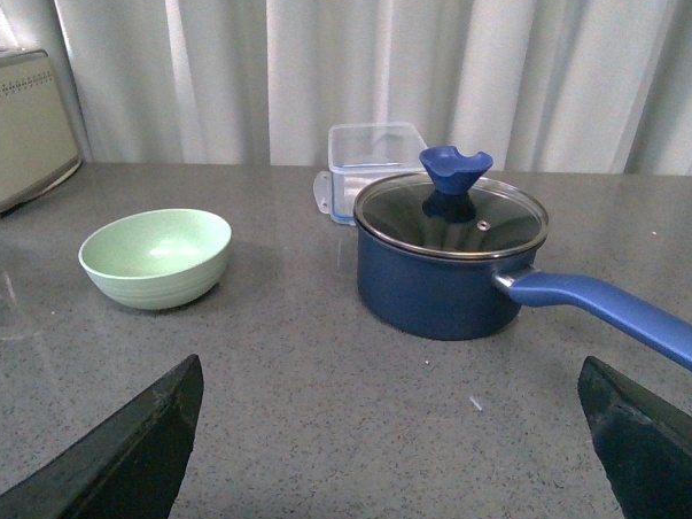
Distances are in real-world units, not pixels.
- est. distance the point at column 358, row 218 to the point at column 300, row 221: 216 mm
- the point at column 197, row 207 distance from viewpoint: 636 mm
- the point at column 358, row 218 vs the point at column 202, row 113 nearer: the point at column 358, row 218
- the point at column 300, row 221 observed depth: 600 mm
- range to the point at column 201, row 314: 426 mm
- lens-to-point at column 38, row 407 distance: 328 mm
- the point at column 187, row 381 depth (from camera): 90 mm
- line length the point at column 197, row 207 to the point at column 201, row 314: 254 mm
